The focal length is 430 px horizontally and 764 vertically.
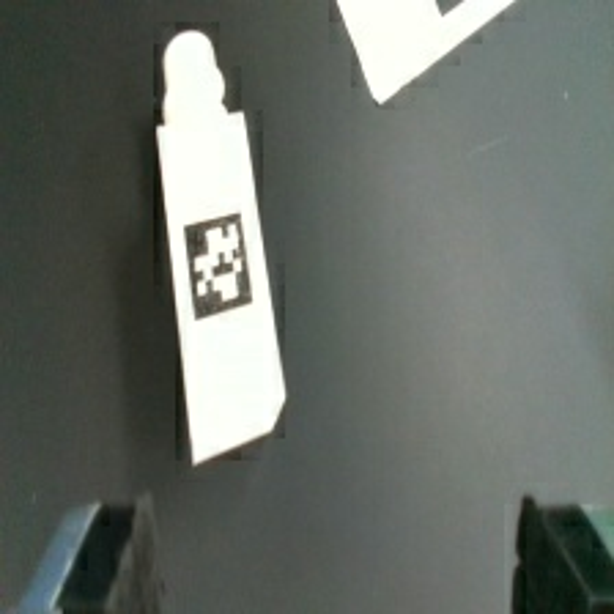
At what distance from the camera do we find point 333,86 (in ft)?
0.674

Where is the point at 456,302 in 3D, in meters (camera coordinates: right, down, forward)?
(0.065, 0.000, 0.196)

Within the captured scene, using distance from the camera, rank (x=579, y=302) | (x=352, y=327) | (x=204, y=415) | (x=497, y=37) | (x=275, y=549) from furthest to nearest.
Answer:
(x=497, y=37), (x=579, y=302), (x=352, y=327), (x=275, y=549), (x=204, y=415)

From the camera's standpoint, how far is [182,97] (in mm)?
160

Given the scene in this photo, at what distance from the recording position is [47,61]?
178mm

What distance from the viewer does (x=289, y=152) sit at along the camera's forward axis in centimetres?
19.3

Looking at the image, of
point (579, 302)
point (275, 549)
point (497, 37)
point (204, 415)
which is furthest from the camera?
point (497, 37)

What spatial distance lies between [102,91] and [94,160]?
1.9cm

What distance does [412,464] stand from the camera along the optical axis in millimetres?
176

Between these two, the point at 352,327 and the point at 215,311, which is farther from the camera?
the point at 352,327

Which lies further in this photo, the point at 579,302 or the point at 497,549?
the point at 579,302

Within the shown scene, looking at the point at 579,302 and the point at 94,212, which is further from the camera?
the point at 579,302

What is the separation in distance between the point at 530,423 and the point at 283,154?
5.02 inches

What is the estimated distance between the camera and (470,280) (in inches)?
7.86

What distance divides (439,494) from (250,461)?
77mm

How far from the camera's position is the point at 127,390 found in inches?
6.26

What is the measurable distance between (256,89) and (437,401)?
4.38 inches

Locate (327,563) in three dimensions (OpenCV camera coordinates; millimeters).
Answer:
(6, 55, 161)

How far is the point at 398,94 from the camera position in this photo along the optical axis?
0.213 meters

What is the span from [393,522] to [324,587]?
0.031 m

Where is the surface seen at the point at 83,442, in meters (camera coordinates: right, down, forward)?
(-0.080, 0.028, 0.152)

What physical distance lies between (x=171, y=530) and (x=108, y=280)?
5.9 cm

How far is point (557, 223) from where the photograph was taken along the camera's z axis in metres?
0.217
